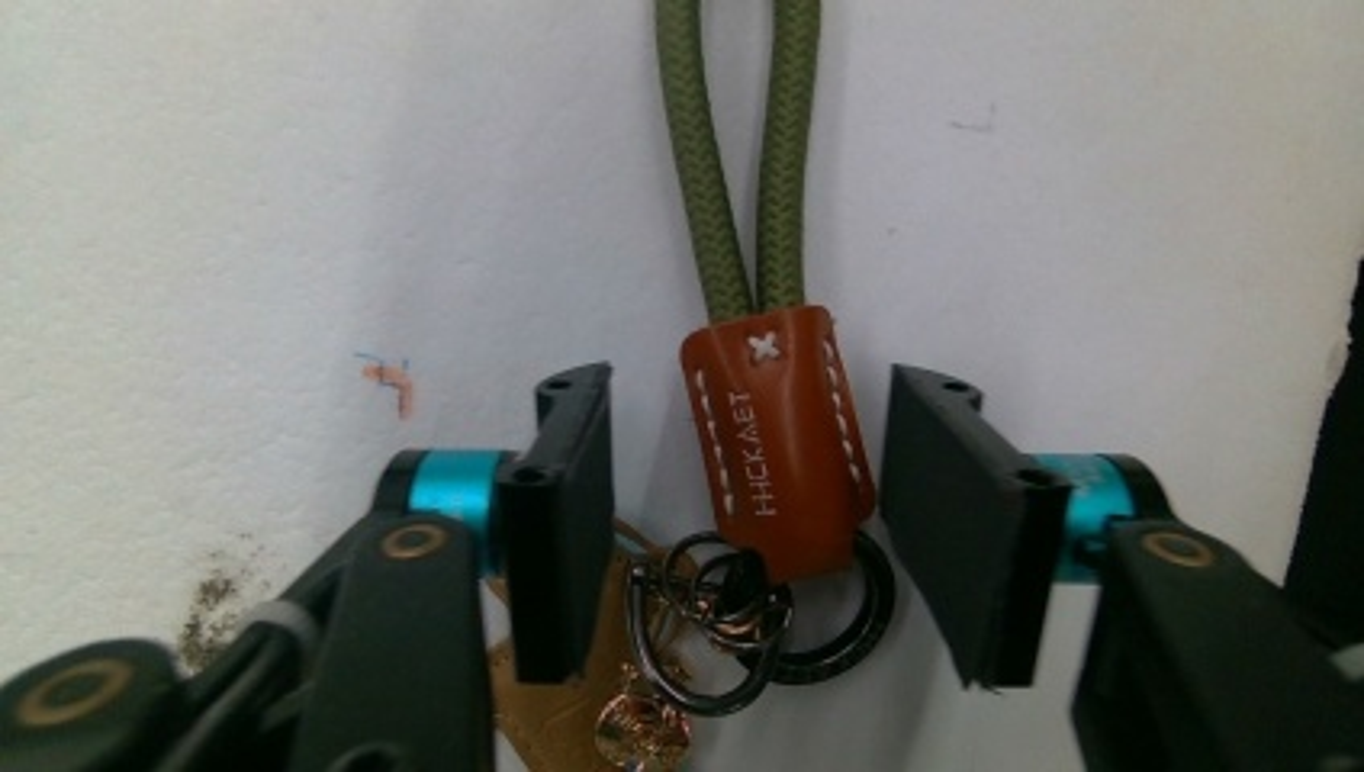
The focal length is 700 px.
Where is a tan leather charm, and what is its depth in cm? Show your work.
Pixel: (789, 474)
Endpoints: (753, 316), (810, 573)
Apparent span = √((810 − 753)² + (573 − 316)²) = 263 px
True span ≈ 3.7 cm
Depth = focal length × true span / apparent span = 700 × 3.7 / 263 = 9.8 cm
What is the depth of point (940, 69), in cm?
10.8
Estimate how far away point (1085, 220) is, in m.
0.11
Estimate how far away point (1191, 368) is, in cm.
10.8
